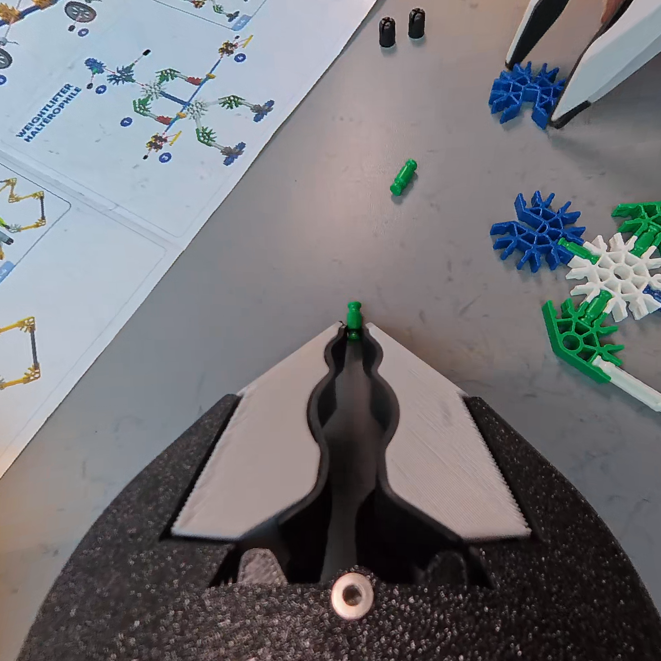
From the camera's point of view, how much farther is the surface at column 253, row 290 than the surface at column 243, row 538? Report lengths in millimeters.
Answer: 113mm
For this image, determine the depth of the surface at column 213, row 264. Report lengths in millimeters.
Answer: 182mm
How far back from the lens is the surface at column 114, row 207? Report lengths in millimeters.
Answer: 205mm
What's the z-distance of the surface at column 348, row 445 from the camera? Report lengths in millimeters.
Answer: 139mm
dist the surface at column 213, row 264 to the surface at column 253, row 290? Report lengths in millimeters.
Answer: 25mm
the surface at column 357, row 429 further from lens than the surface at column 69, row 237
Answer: no
